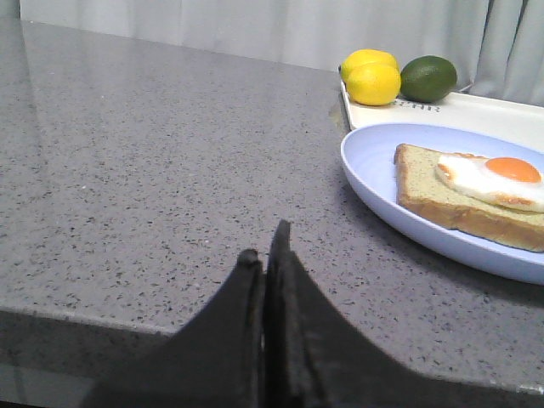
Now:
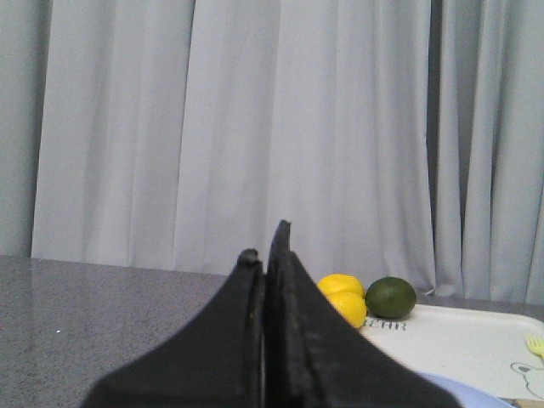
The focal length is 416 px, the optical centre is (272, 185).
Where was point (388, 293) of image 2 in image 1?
[427, 71]
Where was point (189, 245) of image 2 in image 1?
[200, 16]
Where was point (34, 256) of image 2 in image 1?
[24, 16]
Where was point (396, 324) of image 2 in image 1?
[429, 106]
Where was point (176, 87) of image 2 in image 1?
out of view
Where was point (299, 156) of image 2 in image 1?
out of view
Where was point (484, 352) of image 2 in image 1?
[524, 135]
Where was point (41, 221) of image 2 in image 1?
out of view
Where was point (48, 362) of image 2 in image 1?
[42, 93]
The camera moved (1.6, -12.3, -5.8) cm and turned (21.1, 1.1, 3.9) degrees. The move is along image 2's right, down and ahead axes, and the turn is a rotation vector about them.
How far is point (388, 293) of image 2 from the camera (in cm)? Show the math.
Match in image 1: (427, 71)
Lens distortion: small
With the camera's turn undone = (427, 71) rotated by (-21.1, -1.1, -3.9) degrees = (410, 218)
Shift in y = 218 − 293 = -75 px
Pixels from centre = 218 − 185 = 33 px
Depth = (focal length × move down − pixels from centre × move ahead) / shift = (416 × (-12.3) − 33 × (-5.8)) / (-75) = (-5116.8 − (-191.4)) / (-75) = -4925.4 / (-75) = 65.7 cm
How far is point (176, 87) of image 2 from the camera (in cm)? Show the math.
Match in image 1: out of view, so can't triangulate
Depth ≈ 80.7 cm
